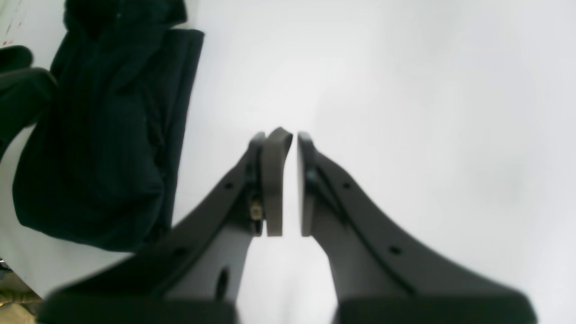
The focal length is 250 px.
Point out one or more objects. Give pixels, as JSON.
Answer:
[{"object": "shirt", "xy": [104, 134]}]

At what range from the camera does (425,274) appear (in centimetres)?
5.1
